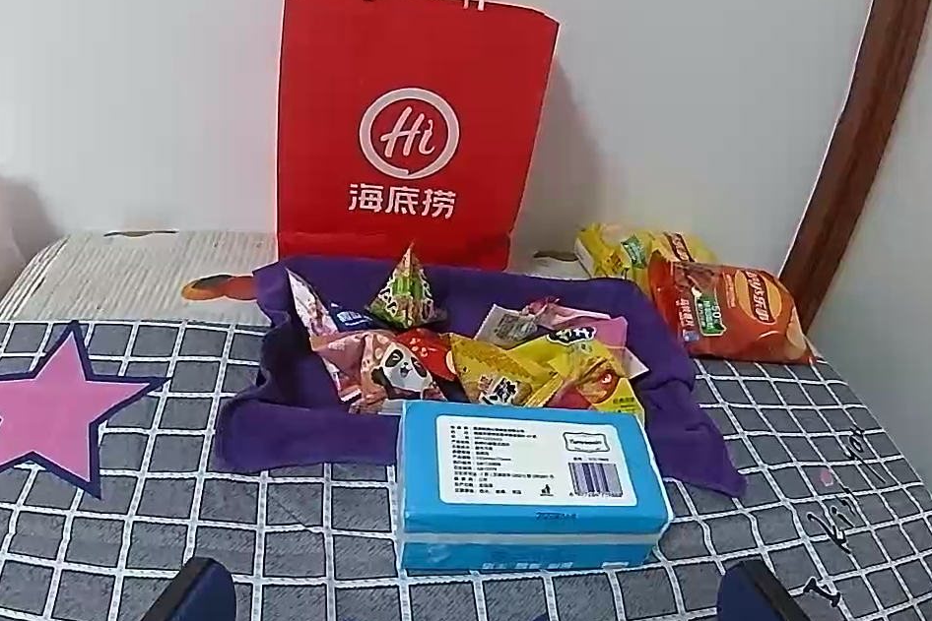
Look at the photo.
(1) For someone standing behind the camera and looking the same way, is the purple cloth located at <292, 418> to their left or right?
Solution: left
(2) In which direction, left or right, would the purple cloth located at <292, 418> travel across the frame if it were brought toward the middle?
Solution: right
